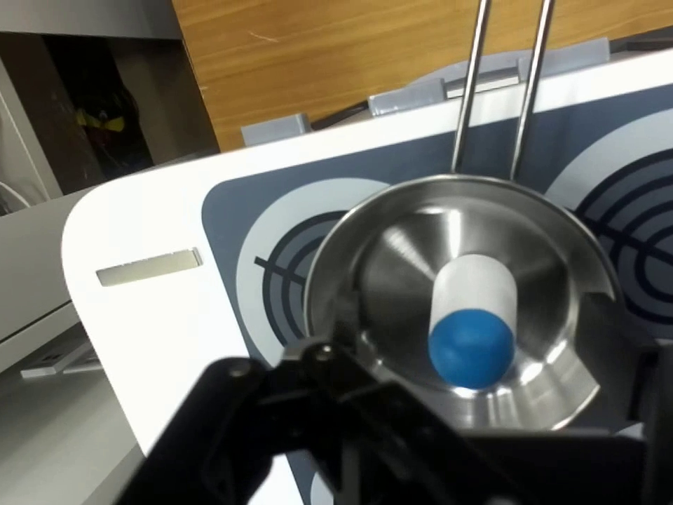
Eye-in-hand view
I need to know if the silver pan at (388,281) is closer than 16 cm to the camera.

No

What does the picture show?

A robot gripper is over a toy stovetop with a metal pan holding a small white and blue object.

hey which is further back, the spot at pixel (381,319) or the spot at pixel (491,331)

The spot at pixel (381,319)

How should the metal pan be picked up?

By its long wire handle

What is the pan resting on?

The pan is on the toy stovetop.

